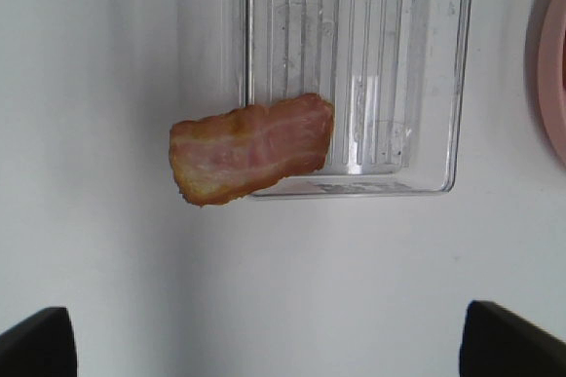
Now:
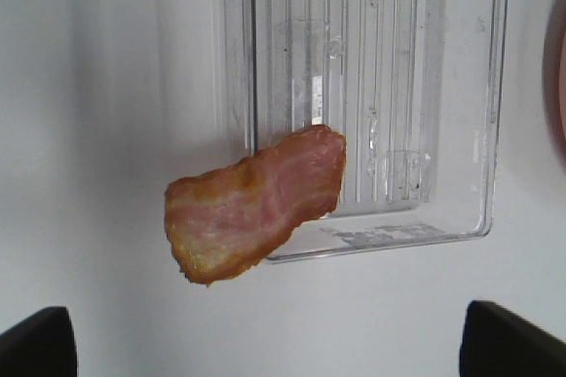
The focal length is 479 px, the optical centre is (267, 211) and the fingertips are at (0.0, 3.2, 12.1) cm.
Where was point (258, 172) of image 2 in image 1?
[247, 123]
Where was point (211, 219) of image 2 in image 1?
[206, 155]
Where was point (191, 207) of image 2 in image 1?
[190, 144]
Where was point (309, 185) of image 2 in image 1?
[299, 145]
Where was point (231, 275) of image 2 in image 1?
[220, 201]
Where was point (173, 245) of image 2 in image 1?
[175, 172]
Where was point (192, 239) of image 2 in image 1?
[190, 169]
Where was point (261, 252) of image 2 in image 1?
[248, 188]
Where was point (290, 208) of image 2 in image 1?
[280, 161]
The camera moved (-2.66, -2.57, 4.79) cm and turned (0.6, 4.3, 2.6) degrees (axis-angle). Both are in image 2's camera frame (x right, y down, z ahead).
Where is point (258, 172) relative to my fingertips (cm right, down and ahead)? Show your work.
Match in image 1: (247, 123)
Lens distortion: small
With the camera's turn undone = (247, 123) rotated by (-0.6, -4.3, -2.6) degrees = (207, 129)
Shift in x = 207 - 258 = -51 px
Pixels from centre = 207 - 267 = -60 px
Depth = (focal length · move right - pixels from centre · move ahead) / shift = (479 · (-2.66) - (-60) · 4.79) / (-51) = (-1274.14 - (-287.4)) / (-51) = -986.74 / (-51) = 19.3 cm
Right of the camera = (x - centre x) · depth / focal length = (258 - 267) · 19.3 / 479 = -0.4 cm
Down from the camera = (y - centre y) · depth / focal length = (172 - 211) · 19.3 / 479 = -1.6 cm
Offset = (right, down, depth) - fingertips = (-0.4, -1.6, 19.3) - (0.0, 3.2, 12.1) = (-0.4, -4.8, 7.2) cm
Would closing now pinch that exact spot? no
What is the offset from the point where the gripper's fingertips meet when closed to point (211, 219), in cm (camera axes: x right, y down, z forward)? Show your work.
Match in image 1: (206, 155)
Lens distortion: small
With the camera's turn undone = (206, 155) rotated by (-0.6, -4.3, -2.6) degrees = (167, 163)
Shift in y = 163 - 219 = -56 px
Pixels from centre = 163 - 211 = -48 px
Depth = (focal length · move down - pixels from centre · move ahead) / shift = (479 · (-2.57) - (-48) · 4.79) / (-56) = (-1231.03 - (-229.92)) / (-56) = -1001.11 / (-56) = 17.9 cm
Right of the camera = (x - centre x) · depth / focal length = (211 - 267) · 17.9 / 479 = -2.1 cm
Down from the camera = (y - centre y) · depth / focal length = (219 - 211) · 17.9 / 479 = 0.3 cm
Offset = (right, down, depth) - fingertips = (-2.1, 0.3, 17.9) - (0.0, 3.2, 12.1) = (-2.1, -2.9, 5.8) cm
Would closing now pinch that exact spot? no
